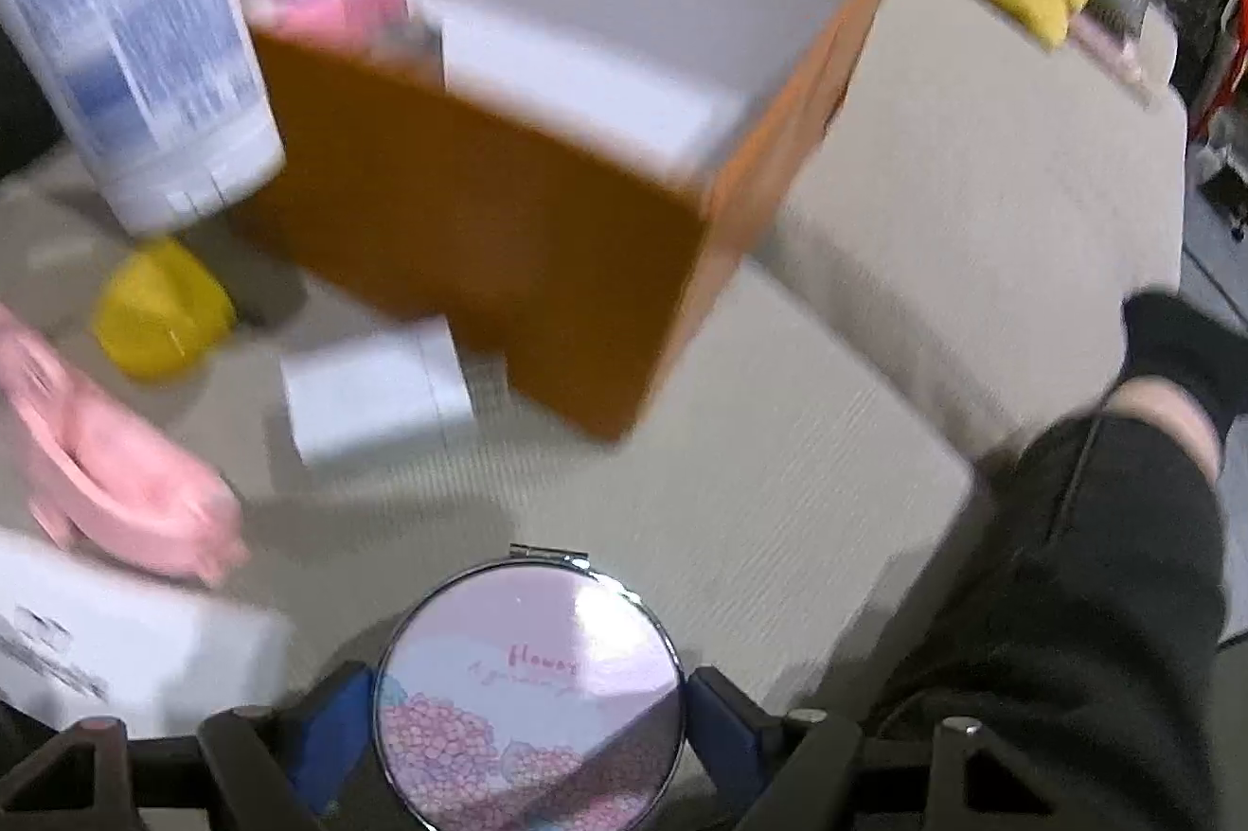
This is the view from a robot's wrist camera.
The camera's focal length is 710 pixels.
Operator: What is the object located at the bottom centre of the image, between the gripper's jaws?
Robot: It is a round, metal-rimmed compact with a pink floral design.
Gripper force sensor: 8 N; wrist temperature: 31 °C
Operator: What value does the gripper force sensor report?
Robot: The gripper force sensor reports 8 N.
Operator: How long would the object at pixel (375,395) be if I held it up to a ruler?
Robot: The longest measurement of the object at pixel (375,395) is around 2.1 inches.
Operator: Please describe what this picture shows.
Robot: A gripper holds a round object with a floral design above a light-coloured surface on which a brown open box and several small items are placed, while a person's leg is visible on the right.
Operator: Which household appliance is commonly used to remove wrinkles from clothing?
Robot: An iron
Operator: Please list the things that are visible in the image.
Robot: Round compact, brown box, white block, yellow object, pink object, white and blue container, person's leg, gripper
